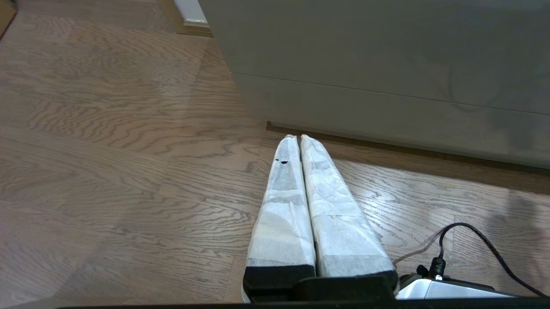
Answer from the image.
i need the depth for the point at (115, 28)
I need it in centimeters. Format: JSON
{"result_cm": 116.3}
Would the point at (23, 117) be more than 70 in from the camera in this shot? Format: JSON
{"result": false}
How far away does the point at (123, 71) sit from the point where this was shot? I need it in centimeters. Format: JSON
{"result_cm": 109.4}
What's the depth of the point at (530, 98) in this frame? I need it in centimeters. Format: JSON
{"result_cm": 50.0}
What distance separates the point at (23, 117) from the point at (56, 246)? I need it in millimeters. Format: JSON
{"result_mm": 559}
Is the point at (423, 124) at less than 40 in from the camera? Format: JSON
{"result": true}
